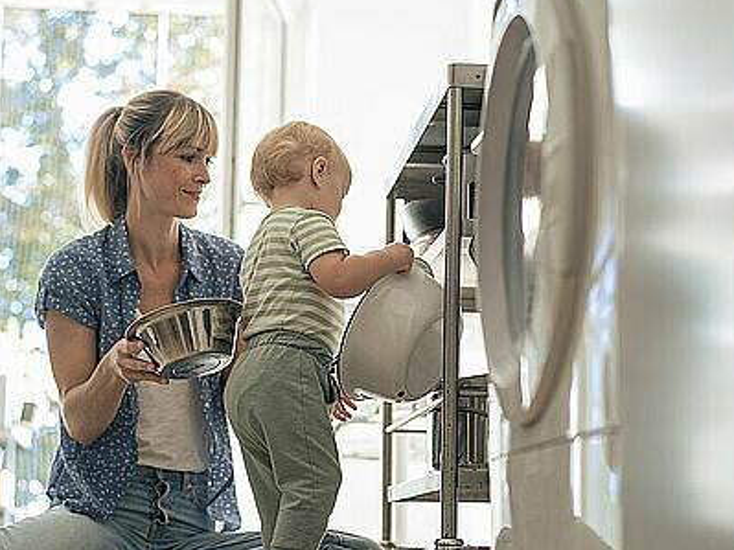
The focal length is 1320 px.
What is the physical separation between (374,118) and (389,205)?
1.51 m

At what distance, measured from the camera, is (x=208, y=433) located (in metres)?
1.96

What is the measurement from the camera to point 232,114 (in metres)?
3.31

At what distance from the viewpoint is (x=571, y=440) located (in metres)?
0.90

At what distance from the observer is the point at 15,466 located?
4.35 m

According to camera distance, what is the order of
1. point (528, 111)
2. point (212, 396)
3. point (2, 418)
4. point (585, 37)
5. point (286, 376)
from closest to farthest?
point (585, 37) < point (528, 111) < point (286, 376) < point (212, 396) < point (2, 418)

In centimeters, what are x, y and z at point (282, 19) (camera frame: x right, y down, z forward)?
(-26, -80, 412)

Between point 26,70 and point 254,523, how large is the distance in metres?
1.83

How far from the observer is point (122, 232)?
78.5 inches

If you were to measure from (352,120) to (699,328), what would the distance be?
3158mm

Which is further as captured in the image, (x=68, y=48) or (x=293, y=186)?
(x=68, y=48)

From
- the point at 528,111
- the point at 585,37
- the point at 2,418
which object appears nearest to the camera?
the point at 585,37

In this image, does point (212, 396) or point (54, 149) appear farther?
point (54, 149)

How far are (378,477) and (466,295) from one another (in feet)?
6.37

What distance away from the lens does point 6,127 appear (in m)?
4.56

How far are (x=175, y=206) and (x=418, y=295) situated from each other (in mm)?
442

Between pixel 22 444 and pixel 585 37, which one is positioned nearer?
pixel 585 37

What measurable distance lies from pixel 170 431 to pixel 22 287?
2.66m

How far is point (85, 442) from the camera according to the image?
187 centimetres

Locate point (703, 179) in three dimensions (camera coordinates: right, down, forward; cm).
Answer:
(19, -5, 74)

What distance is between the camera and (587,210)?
0.88 m

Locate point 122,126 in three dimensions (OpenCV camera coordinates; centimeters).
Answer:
(-37, -23, 199)

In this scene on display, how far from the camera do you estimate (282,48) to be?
414 centimetres
